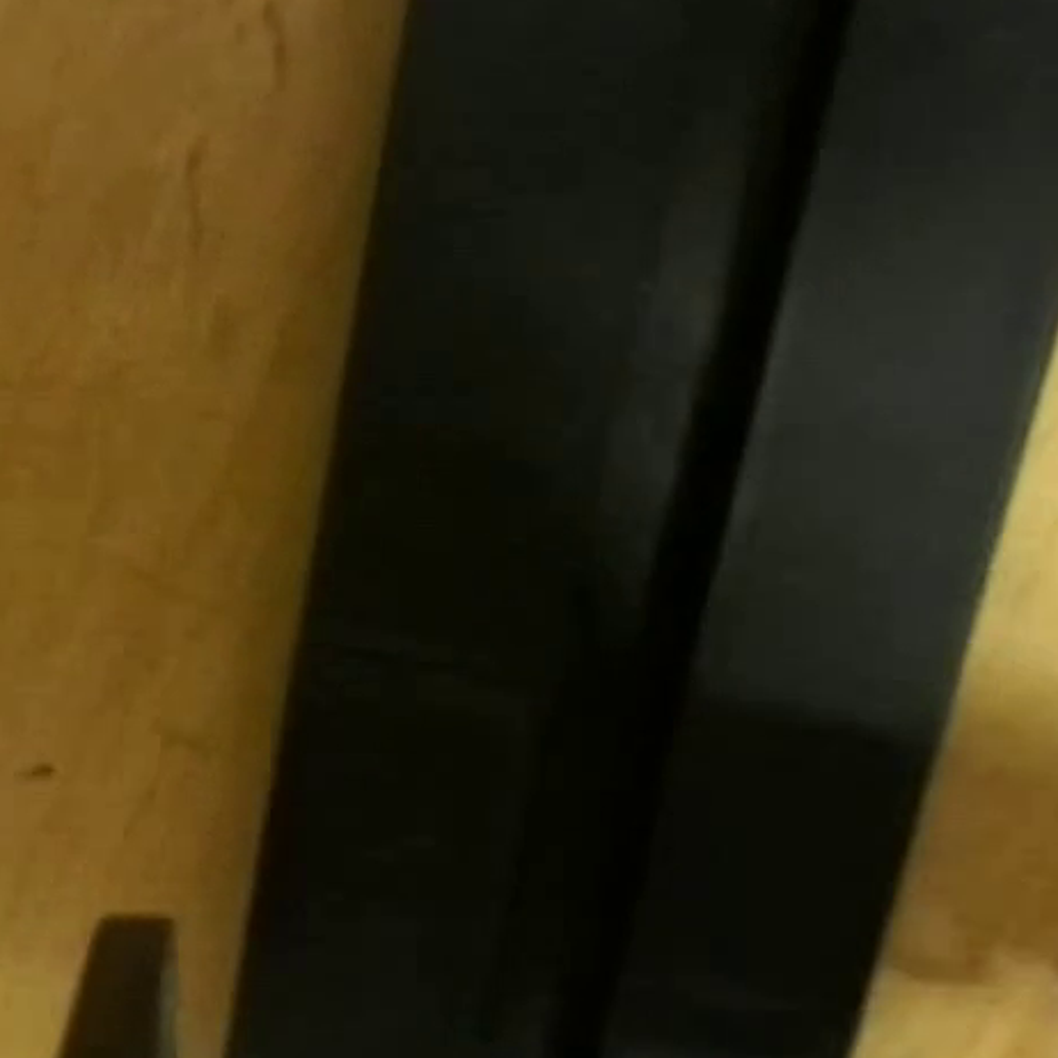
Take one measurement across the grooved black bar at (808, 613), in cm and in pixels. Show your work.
Actual span ≈ 2.5 cm
Edges: (714, 588), (962, 656)
Span in the image = √((962 − 714)² + (656 − 588)²) = 257 px
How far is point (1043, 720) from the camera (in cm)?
17.6
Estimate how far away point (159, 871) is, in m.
0.184
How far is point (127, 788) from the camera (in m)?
0.181
